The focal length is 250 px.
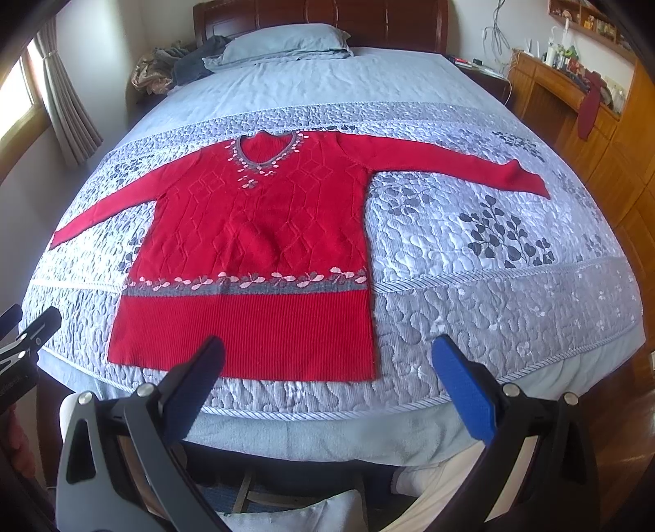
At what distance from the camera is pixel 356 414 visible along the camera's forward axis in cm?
24.6

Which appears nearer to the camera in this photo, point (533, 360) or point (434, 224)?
point (533, 360)

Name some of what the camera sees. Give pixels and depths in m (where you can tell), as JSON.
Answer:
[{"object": "red knitted sweater", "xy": [262, 242], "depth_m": 0.363}, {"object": "wooden cabinet", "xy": [605, 135]}, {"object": "grey-blue quilt", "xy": [491, 286], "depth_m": 0.305}]

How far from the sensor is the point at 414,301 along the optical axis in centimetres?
30.4

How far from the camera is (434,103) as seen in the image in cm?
64.6

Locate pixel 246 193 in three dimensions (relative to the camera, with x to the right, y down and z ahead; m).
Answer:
(-0.152, -0.141, 0.437)

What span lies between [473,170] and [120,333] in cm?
71.3

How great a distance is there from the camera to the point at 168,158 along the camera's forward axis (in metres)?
0.554

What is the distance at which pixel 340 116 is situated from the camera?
61.4cm

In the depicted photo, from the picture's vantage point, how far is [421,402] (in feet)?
0.804

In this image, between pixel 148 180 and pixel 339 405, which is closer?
pixel 339 405

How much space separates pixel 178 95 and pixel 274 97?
0.681 m

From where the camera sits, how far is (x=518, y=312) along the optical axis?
27.9 cm

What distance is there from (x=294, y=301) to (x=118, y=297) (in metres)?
0.313

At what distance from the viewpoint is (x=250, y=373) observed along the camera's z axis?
10.53 inches

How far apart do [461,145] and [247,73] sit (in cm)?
107.5

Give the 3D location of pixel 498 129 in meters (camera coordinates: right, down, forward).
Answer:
(0.531, -0.436, 0.560)

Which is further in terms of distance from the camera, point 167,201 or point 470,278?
point 167,201
